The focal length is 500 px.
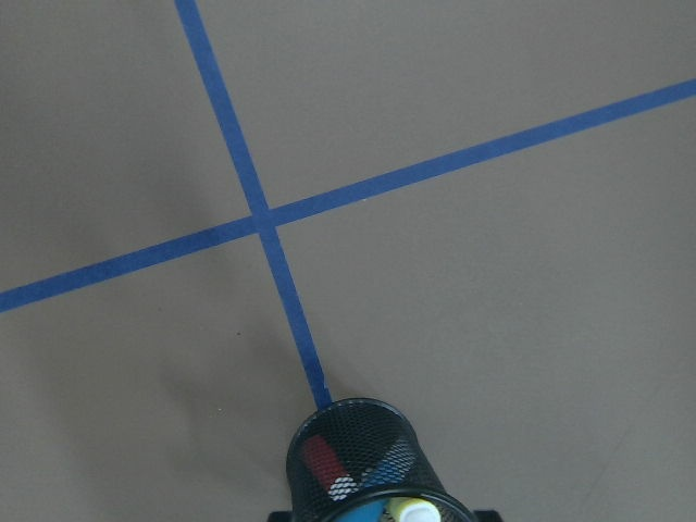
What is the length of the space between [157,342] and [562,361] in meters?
0.25

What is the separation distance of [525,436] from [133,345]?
0.815 feet

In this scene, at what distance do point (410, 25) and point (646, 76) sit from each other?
0.15 meters

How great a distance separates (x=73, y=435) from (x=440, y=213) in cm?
24.4

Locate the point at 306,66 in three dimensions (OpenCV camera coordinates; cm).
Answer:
(-2.2, -10.5, 27.0)

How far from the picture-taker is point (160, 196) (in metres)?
0.27

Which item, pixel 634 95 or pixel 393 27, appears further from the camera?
pixel 634 95

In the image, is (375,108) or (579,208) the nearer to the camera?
(375,108)

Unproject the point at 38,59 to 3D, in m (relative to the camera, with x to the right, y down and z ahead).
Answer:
(-0.154, -0.102, 0.250)

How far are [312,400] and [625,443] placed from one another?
21.6 centimetres

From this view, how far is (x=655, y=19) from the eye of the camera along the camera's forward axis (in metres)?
0.30

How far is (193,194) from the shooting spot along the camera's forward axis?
0.27 metres

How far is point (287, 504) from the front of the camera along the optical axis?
31.0 cm

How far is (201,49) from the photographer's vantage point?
26.1 centimetres

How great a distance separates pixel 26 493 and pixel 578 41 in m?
0.41

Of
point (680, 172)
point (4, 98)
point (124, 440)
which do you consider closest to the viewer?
point (4, 98)

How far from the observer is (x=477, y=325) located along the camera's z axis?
309 mm

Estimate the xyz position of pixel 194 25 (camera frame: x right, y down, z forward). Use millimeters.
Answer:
(-79, -122, 259)

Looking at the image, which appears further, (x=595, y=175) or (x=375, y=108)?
(x=595, y=175)

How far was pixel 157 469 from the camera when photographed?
294 mm

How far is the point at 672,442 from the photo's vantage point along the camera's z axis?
13.61 inches

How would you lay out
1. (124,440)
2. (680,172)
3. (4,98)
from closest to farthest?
(4,98), (124,440), (680,172)

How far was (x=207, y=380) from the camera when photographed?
28.9cm
